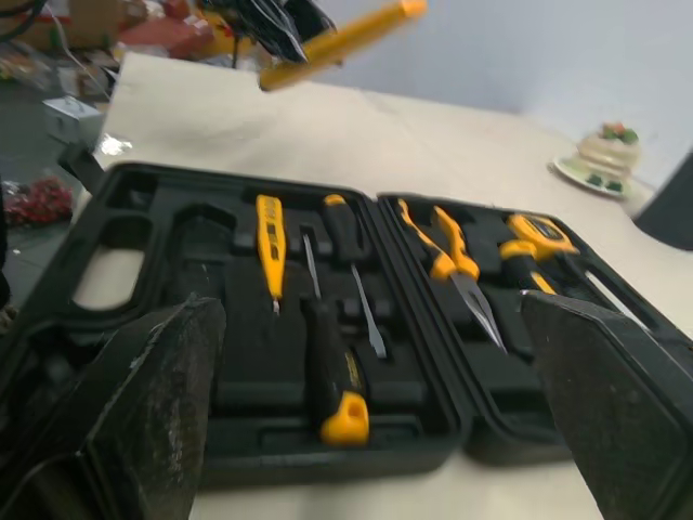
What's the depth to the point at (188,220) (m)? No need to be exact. Approximately 0.28 meters
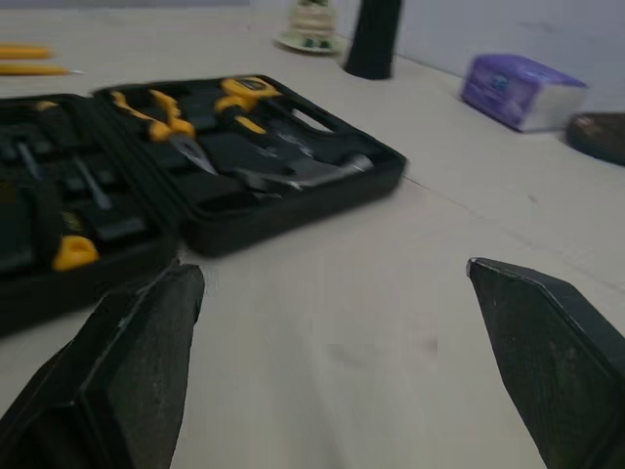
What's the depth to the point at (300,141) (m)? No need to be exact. Approximately 0.34 meters
